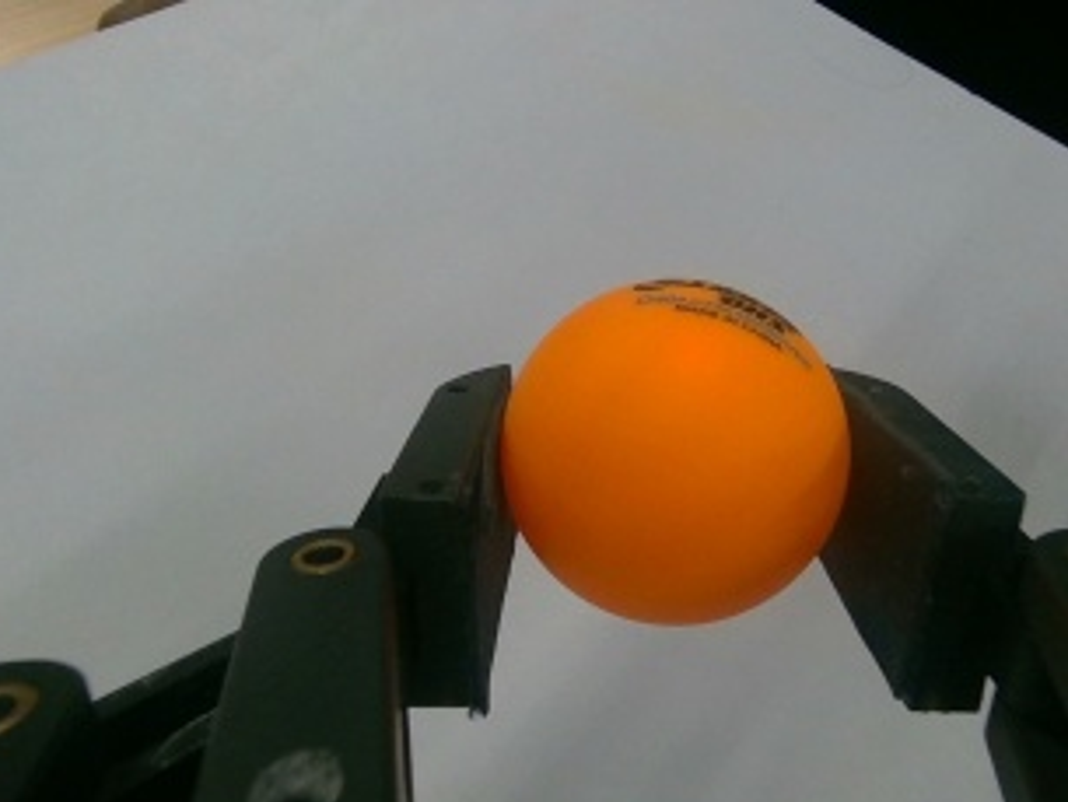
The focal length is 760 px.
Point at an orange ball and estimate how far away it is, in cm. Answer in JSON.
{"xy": [677, 453], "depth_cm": 8.2}
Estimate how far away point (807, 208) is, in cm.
29.7
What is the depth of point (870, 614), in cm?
8.7
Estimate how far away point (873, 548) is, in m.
0.087
